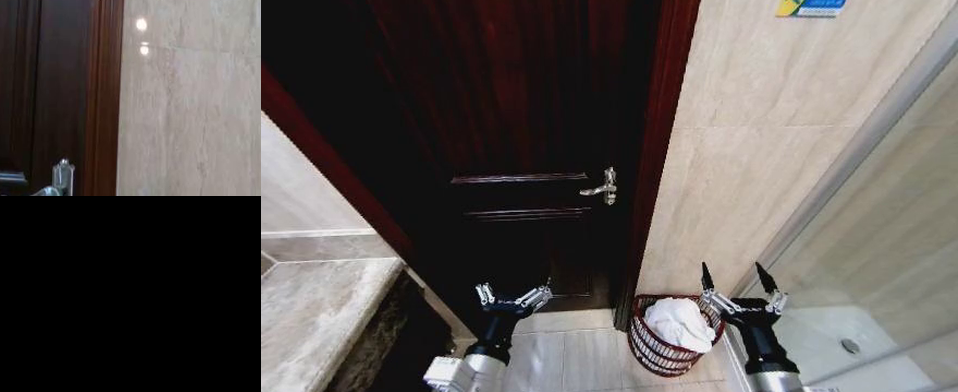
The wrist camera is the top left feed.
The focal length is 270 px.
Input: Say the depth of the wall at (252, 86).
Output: 47.6 centimeters.
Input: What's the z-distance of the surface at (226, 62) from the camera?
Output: 48.3 centimeters.
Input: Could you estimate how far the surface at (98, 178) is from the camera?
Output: 45.9 centimeters.
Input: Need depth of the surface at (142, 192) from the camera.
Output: 47.2 centimeters.
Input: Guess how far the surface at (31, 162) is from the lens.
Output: 58.2 centimeters.
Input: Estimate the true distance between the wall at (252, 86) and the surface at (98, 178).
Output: 30.2 centimeters.
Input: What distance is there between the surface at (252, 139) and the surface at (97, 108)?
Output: 28.2 centimeters.
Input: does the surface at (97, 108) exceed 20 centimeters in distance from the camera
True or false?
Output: True.
